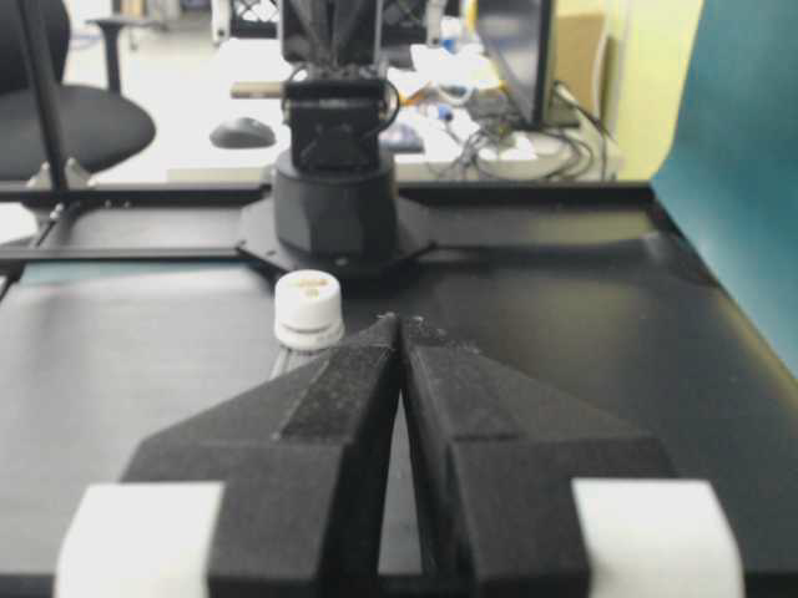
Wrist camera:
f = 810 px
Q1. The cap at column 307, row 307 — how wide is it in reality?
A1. Around 3.2 centimetres, I'd say.

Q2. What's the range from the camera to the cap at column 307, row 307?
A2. 37.9 centimetres.

